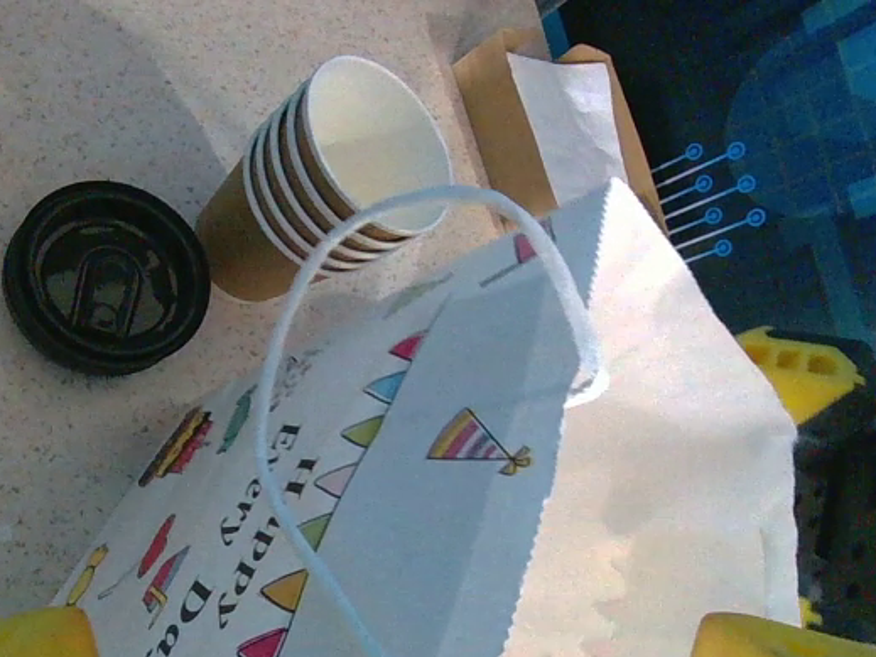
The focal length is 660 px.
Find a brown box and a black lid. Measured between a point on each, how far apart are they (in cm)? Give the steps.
Brown box: pixel (513, 168), depth: about 57.7 cm
Black lid: pixel (105, 271), depth: about 32.3 cm
Gap in the image plane: about 29.0 cm
Depth gap = 57.7 - 32.3 = 25.4 cm
Total distance = sqrt(gap in the image plane^2 + depth gap^2) = sqrt(29.0^2 + 25.4^2) = 38.6 cm
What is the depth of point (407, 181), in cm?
34.3
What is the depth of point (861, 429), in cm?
26.0
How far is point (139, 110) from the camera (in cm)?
38.4
